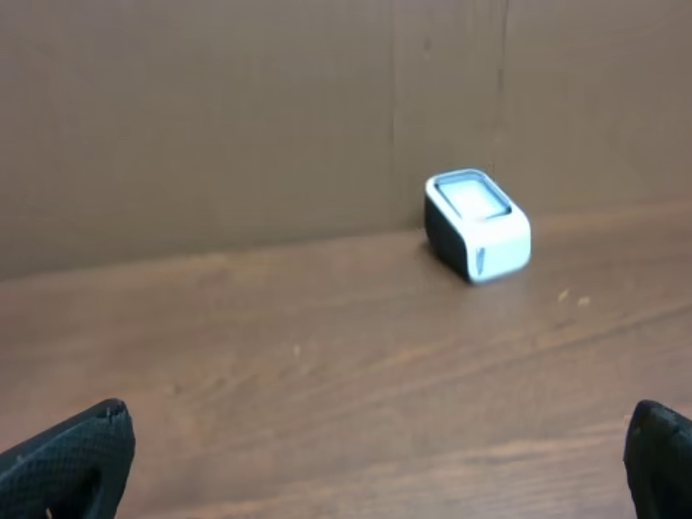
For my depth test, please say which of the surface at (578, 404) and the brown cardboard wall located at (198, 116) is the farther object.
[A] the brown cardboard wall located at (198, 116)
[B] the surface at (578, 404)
A
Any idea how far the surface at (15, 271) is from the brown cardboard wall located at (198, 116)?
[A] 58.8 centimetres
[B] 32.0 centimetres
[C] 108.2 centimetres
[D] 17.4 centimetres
B
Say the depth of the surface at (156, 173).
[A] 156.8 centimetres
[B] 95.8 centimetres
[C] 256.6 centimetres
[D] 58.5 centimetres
D
